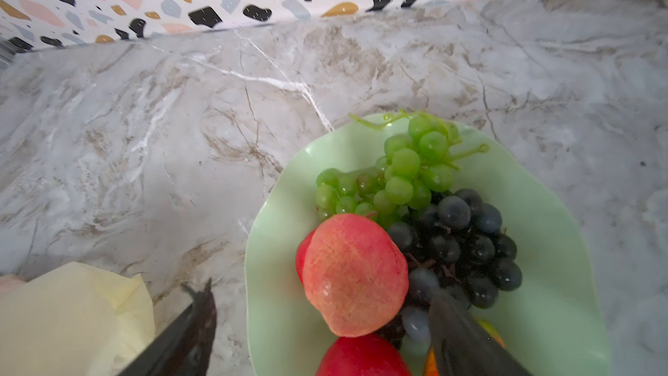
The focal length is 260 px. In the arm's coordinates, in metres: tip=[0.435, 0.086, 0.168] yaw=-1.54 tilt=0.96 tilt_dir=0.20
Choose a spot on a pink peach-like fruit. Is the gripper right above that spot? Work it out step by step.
Pink peach-like fruit: at (353, 276)
Going straight down, the gripper lands at: (342, 304)
Offset right in the picture ≈ 0.006 m
Offset up in the picture ≈ 0.012 m
Picture right, in the arm's axes = (cos(yaw), sin(yaw)) = (cos(-1.54), sin(-1.54)) = (0.031, -1.000)
Picture up, in the arm's axes = (-sin(yaw), cos(yaw)) = (1.000, 0.031)
Move = offset right × picture right + offset up × picture up = 0.006 × (0.031, -1.000) + 0.012 × (1.000, 0.031) = (0.012, -0.006) m
New position = tip + move = (0.435, 0.086) + (0.012, -0.006) = (0.447, 0.080) m
Length of the move = √(0.012² + (-0.006)²) = 0.013 m
Lined up (within 0.02 m)? 0.013 < 0.02, so yes
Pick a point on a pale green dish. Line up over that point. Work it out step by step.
Pale green dish: at (275, 247)
Going straight down, the gripper lands at: (342, 304)
Offset right in the picture ≈ -0.066 m
Offset up in the picture ≈ 0.038 m
Picture right, in the arm's axes = (cos(yaw), sin(yaw)) = (cos(-1.54), sin(-1.54)) = (0.031, -1.000)
Picture up, in the arm's axes = (-sin(yaw), cos(yaw)) = (1.000, 0.031)
Move = offset right × picture right + offset up × picture up = -0.066 × (0.031, -1.000) + 0.038 × (1.000, 0.031) = (0.036, 0.067) m
New position = tip + move = (0.435, 0.086) + (0.036, 0.067) = (0.471, 0.153) m
Length of the move = √(0.036² + 0.067²) = 0.076 m
Lined up before moving (within 0.02 m)? 0.076 ≥ 0.02, so no
